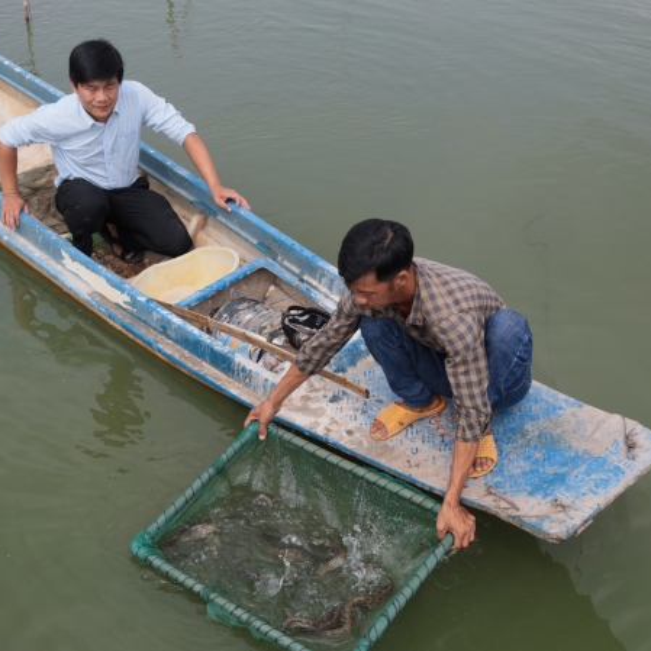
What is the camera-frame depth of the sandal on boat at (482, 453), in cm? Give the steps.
Opposite edges: (489, 432), (475, 477)
Physical size parallel to the image plane ≈ 19.8 cm
Size in pixels = √((489 − 475)² + (477 − 432)²) = 47 px
Focal length ≈ 740 px
Depth = focal length × physical size / size in pixels = 740 × 19.8 / 47 = 311.7 cm
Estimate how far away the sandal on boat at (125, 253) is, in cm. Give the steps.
Opposite edges: (99, 231), (142, 261)
Physical size parallel to the image plane ≈ 33.5 cm
Size in pixels = √((142 − 99)² + (261 − 231)²) = 52 px
Depth = focal length × physical size / size in pixels = 740 × 33.5 / 52 = 476.7 cm
